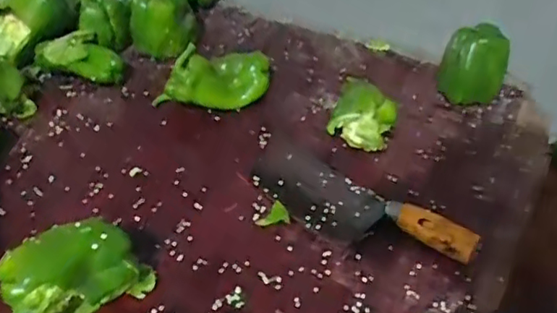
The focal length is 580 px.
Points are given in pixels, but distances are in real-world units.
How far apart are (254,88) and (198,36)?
226 mm

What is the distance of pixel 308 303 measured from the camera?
0.525 meters

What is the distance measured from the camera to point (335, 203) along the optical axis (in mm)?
609

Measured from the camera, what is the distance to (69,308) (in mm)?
482

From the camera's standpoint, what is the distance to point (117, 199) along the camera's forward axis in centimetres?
62.1

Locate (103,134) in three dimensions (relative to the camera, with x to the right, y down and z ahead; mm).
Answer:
(-209, -27, 697)

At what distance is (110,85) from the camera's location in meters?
0.758

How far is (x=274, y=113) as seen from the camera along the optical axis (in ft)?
2.350

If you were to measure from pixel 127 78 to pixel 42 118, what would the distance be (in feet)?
0.425

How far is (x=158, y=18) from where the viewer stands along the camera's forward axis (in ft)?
2.502

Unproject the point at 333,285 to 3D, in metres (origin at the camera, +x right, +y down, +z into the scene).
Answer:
(0.051, 0.121, 0.542)

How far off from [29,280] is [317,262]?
10.01 inches

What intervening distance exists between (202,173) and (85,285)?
0.202 meters

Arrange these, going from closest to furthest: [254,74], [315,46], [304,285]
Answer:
[304,285]
[254,74]
[315,46]

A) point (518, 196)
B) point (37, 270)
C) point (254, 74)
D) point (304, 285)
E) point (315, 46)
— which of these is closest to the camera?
point (37, 270)

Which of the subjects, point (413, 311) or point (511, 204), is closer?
point (413, 311)

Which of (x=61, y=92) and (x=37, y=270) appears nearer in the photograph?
(x=37, y=270)

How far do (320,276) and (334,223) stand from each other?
0.201 feet

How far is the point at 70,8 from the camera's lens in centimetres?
77.2

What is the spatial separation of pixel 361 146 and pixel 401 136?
0.067m

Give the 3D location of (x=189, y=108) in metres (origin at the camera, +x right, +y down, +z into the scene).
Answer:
(-0.109, -0.060, 0.716)

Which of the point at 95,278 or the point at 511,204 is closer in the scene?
the point at 95,278

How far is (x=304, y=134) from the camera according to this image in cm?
70.1
